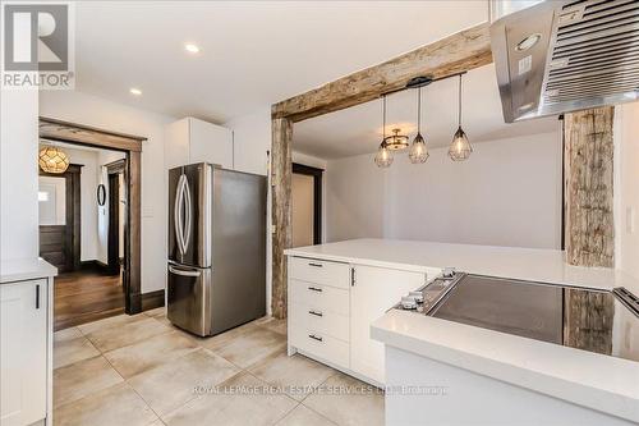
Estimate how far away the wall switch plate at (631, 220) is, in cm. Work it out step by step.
Endpoints: (631, 206), (629, 232)
Physical size ≈ 13.0 cm
Size in the image = √((631 − 629)² + (232 − 206)²) = 26 px
Focal length ≈ 280 px
Distance = focal length × physical size ÷ size in the image = 280 × 13.0 ÷ 26 = 140.0 cm
